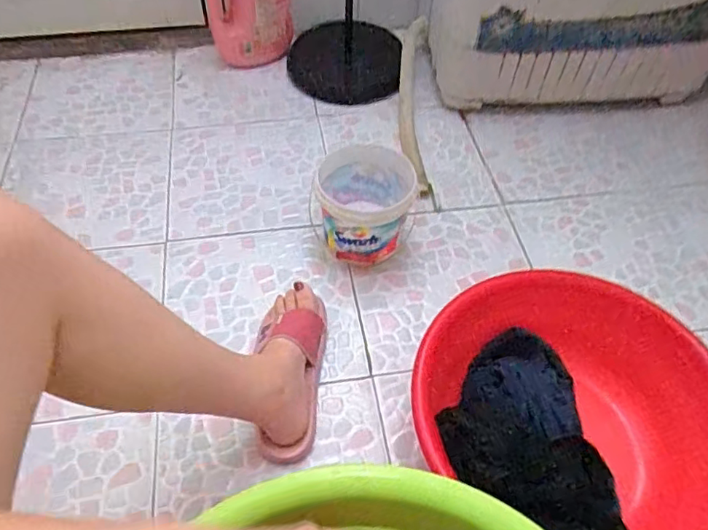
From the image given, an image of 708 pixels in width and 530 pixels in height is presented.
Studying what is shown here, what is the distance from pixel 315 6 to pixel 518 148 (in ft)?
1.713

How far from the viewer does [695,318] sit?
2.767ft

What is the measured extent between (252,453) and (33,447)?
27.4 centimetres

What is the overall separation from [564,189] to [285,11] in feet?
2.209

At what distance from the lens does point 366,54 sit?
3.918 ft

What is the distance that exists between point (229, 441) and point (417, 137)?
64.4 cm

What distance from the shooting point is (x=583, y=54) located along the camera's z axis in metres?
1.030

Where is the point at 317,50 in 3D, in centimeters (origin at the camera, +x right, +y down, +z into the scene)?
(-7.6, -45.1, 118.3)

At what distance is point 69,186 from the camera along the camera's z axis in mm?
973

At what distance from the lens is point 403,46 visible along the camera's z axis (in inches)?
47.48

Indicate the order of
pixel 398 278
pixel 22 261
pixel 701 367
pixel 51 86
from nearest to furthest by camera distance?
pixel 22 261 < pixel 701 367 < pixel 398 278 < pixel 51 86

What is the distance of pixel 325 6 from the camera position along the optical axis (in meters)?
1.194

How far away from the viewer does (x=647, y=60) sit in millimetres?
1042

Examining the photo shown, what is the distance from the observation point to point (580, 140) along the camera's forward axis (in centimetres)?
109.5

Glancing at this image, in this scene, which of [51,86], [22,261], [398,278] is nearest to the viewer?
[22,261]

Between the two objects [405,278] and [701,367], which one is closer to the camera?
[701,367]

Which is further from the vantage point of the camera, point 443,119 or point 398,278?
point 443,119

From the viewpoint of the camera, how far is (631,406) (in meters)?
0.699

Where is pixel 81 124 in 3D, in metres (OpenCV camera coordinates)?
(-0.516, -0.266, 1.069)

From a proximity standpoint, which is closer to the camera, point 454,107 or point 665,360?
point 665,360

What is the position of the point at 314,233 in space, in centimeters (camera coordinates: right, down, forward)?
(-6.6, -5.3, 93.4)

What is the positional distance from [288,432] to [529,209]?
57.8cm

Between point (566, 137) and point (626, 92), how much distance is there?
0.483 feet
